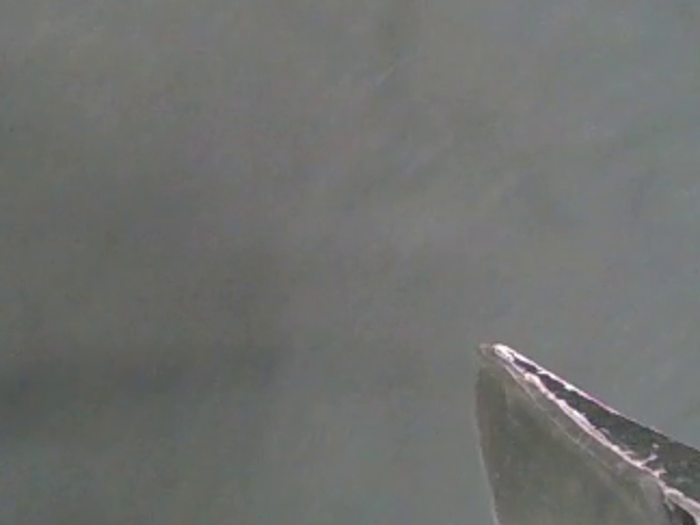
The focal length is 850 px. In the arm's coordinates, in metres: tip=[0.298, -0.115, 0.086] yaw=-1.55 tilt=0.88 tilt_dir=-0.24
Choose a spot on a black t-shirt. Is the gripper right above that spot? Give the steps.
Black t-shirt: at (230, 61)
Going straight down, the gripper lands at: (148, 317)
Offset right in the image: about 0.022 m
Offset up in the image: about 0.069 m
Image right, in the arm's axes = (cos(yaw), sin(yaw)) = (cos(-1.55), sin(-1.55)) = (0.021, -1.000)
Image up, in the arm's axes = (-sin(yaw), cos(yaw)) = (1.000, 0.021)
Move = offset right * image right + offset up * image up = 0.022 * (0.021, -1.000) + 0.069 * (1.000, 0.021) = (0.069, -0.021) m
New position = tip + move = (0.298, -0.115) + (0.069, -0.021) = (0.367, -0.136) m
Distance to move = sqrt(0.069^2 + (-0.021)^2) = 0.072 m
Lined up (within 0.02 m)? 0.072 >= 0.02, so no
